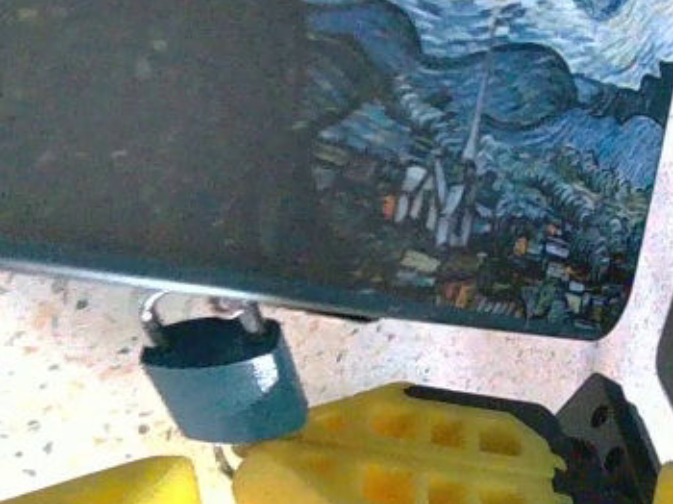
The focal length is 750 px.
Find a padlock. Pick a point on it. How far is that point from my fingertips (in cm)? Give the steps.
Where the fingertips would meet: at (425, 497), depth ≈ 9.3 cm
Padlock: at (225, 378), depth ≈ 12.8 cm
Ahead = object depth - fingertip depth = 12.8 - 9.3 = 3.5 cm
Right of the fingertips ≈ -3.4 cm
Down from the fingertips ≈ -0.8 cm
Straight-line distance = sqrt(ahead^2 + right^2 + down^2) = sqrt(3.5^2 + (-3.4)^2 + (-0.8)^2) = 4.9 cm
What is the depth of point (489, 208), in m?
0.11
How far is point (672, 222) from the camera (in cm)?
38.8
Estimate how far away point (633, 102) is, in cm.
14.3
